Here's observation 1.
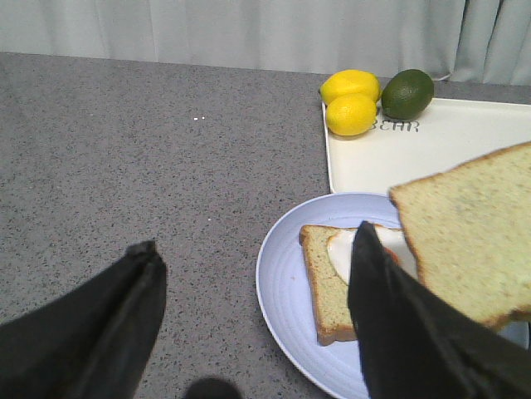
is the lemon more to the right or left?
Right.

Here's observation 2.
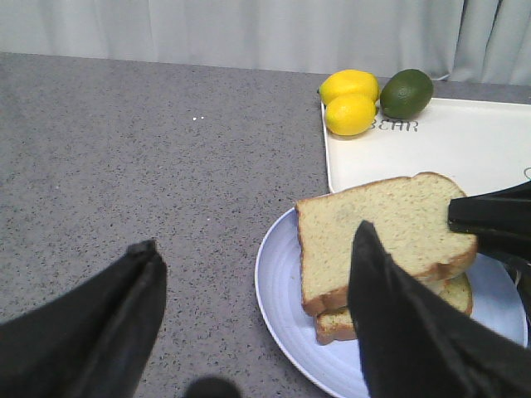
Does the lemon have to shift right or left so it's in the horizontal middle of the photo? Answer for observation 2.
Left.

